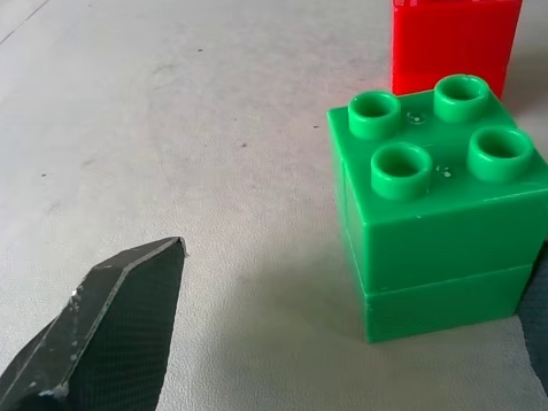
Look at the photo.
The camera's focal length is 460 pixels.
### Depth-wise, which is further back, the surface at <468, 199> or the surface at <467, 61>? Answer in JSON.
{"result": "surface at <467, 61>"}

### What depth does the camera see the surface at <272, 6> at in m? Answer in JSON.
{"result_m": 0.215}

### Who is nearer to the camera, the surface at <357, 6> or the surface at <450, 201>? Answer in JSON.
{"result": "surface at <450, 201>"}

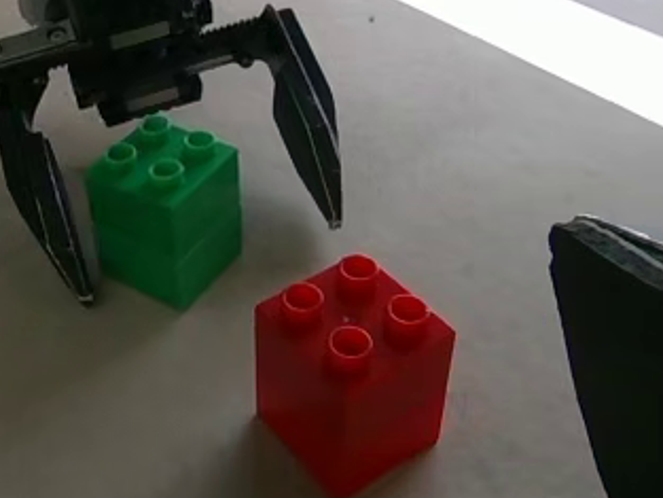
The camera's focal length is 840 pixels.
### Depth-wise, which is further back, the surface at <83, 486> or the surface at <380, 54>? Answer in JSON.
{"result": "surface at <380, 54>"}

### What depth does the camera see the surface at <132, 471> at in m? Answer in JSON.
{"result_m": 0.194}

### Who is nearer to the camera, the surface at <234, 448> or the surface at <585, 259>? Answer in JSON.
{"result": "surface at <585, 259>"}

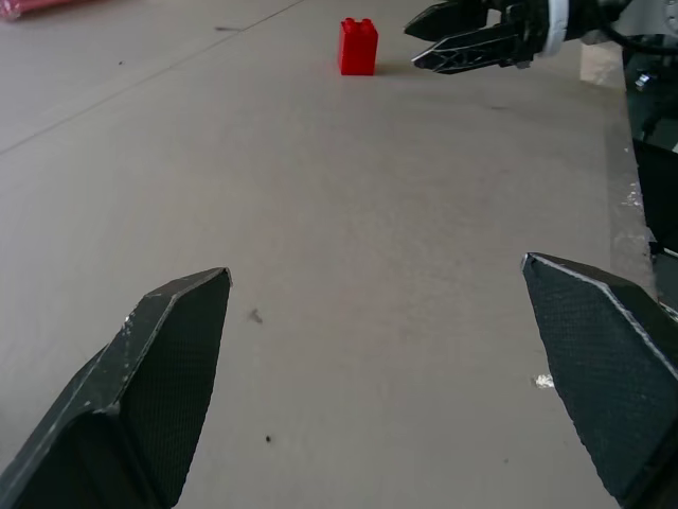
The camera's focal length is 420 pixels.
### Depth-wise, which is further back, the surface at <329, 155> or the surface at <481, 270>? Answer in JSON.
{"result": "surface at <329, 155>"}

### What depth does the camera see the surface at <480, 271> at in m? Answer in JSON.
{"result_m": 0.227}

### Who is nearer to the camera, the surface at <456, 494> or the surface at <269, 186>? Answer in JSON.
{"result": "surface at <456, 494>"}

